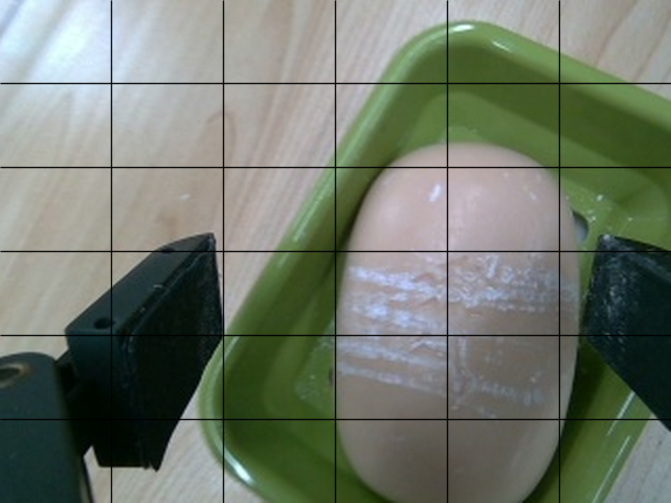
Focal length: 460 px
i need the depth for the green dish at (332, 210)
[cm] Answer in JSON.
{"result_cm": 12.0}
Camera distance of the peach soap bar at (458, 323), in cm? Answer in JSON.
{"result_cm": 8.7}
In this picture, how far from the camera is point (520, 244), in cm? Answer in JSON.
{"result_cm": 8.7}
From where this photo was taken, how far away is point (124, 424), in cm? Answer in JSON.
{"result_cm": 6.8}
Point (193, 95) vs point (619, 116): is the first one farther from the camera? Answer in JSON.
{"result": true}
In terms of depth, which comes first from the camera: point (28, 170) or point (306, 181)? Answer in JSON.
{"result": "point (306, 181)"}
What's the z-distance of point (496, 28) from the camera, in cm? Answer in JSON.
{"result_cm": 11.0}
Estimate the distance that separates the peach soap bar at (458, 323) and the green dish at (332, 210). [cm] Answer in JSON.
{"result_cm": 4.8}
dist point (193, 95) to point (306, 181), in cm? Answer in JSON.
{"result_cm": 5.5}
